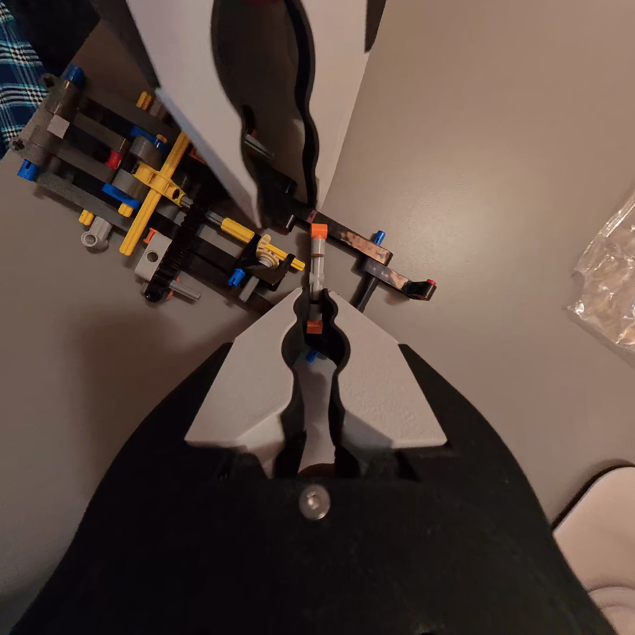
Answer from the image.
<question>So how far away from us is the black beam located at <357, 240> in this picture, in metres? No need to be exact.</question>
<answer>Approximately 0.14m.</answer>
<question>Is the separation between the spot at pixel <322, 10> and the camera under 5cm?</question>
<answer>No.</answer>
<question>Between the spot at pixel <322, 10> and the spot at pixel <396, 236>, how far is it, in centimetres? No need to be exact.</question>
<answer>Approximately 10cm.</answer>
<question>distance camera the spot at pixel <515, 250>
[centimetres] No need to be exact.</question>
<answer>Approximately 16cm.</answer>
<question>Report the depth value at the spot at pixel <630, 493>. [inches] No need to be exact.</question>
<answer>Approximately 7in.</answer>
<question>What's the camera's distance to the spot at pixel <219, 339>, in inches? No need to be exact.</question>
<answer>Approximately 6in.</answer>
